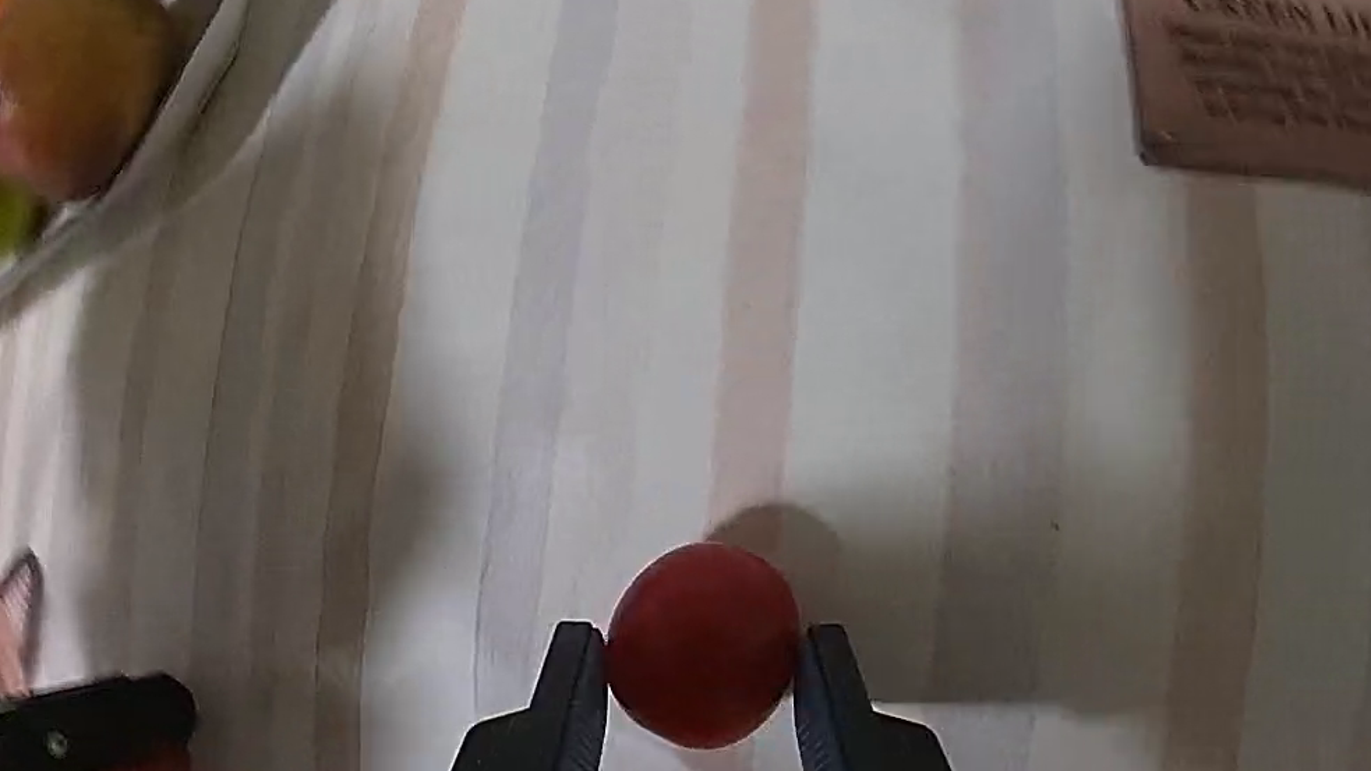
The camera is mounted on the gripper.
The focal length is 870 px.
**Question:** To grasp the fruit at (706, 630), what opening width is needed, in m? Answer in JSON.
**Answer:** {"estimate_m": 0.03}

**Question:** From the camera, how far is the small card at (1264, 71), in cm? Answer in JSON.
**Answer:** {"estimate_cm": 12}

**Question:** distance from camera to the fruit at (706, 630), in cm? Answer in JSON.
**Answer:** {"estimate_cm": 12}

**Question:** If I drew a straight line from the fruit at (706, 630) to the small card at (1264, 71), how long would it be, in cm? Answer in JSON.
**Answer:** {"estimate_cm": 14}

